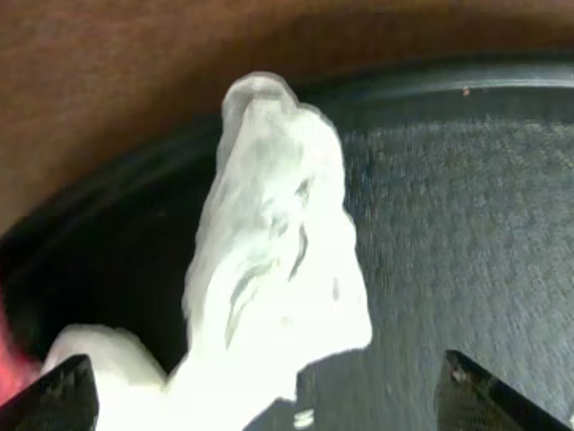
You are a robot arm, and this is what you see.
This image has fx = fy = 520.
Q1. Using depth, how far is the surface at 304,70 from the surface at 86,110 (m)? Reply in plain English.
A1. Estimated: 0.060 metres.

Q2. Using depth, how far is the surface at 547,199 from the surface at 161,347 (m)? Reply in plain English.
A2. Estimated: 0.109 metres.

Q3. Using depth, how far is the surface at 460,159 from the surface at 399,99 (m)? Reply in plain English.
A3. Estimated: 0.028 metres.

Q4. Less than 0.3 metres from the camera: is that where the surface at 460,159 is? Answer yes or no.
A4. yes

Q5. the camera and the surface at 86,110 less than 0.24 metres apart? Answer yes or no.
A5. yes

Q6. What distance is the surface at 399,99 from the camera at (m)? Reply in plain English.
A6. The surface at 399,99 sits about 0.114 metres away.

Q7. How far away does the surface at 304,70 sit from the point where this was shot (m)? Reply in plain English.
A7. Estimated at 0.132 metres.

Q8. Along the viewing direction, how far away is the surface at 105,420 (m)? Reply in plain English.
A8. Its depth is about 0.125 metres.

